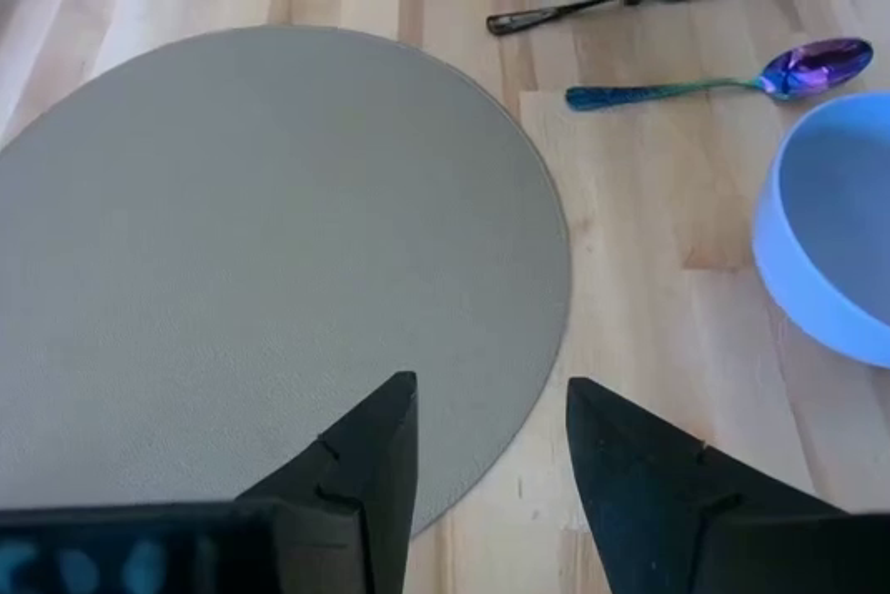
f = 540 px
(1) If the gripper moved a little to the right in this view, would it get closer to the cup?
A) no
B) yes
Solution: B
(2) Which side, right or left, should the arm veer to deliberately nudge the cup?
A) right
B) left
Solution: A
